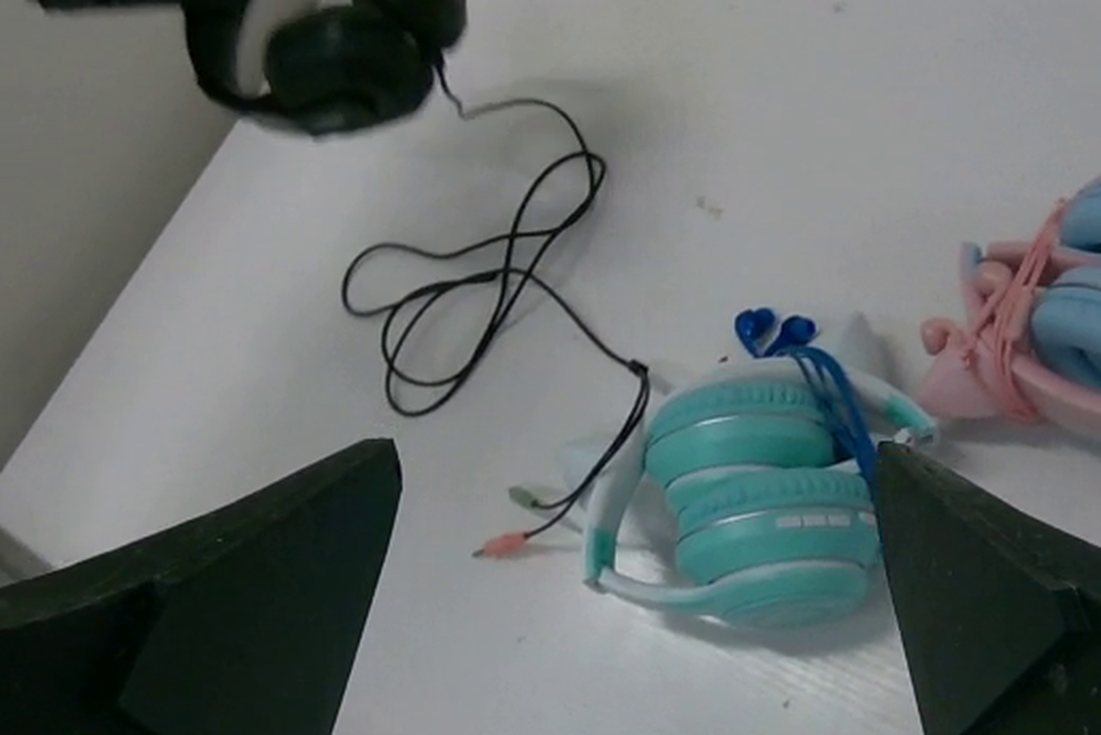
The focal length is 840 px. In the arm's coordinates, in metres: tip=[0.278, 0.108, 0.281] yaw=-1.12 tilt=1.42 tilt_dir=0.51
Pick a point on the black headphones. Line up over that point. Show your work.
Black headphones: pixel (326, 18)
Spot straight below the gripper: (898, 688)
Error right in the picture ≈ -0.206 m
Error up in the picture ≈ 0.298 m
Picture right, in the arm's axes = (cos(yaw), sin(yaw)) = (cos(-1.12), sin(-1.12)) = (0.436, -0.900)
Picture up, in the arm's axes = (-sin(yaw), cos(yaw)) = (0.900, 0.436)
Move = error right × picture right + error up × picture up = -0.206 × (0.436, -0.900) + 0.298 × (0.900, 0.436) = (0.178, 0.315) m
Goal = tip + move = (0.278, 0.108) + (0.178, 0.315) = (0.456, 0.423) m
Length of the move = √(0.178² + 0.315²) = 0.362 m
Already lined up (within 0.02 m)? 0.362 ≥ 0.02, so no
